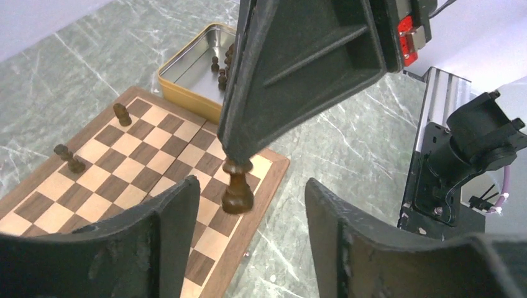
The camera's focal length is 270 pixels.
**Question:** L/R offset to the board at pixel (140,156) from the tips? No need to be exact. Tell me briefly.
**Answer:** Close to 166 millimeters left.

**Question:** I need to know whether the yellow tray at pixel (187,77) is less than 230 millimeters from the hand's fingertips.
**Answer:** nope

**Question:** Forward distance along the tool axis, fingertips to the board? No need to be exact. Answer in a sentence.
**Answer:** It's 146 millimeters.

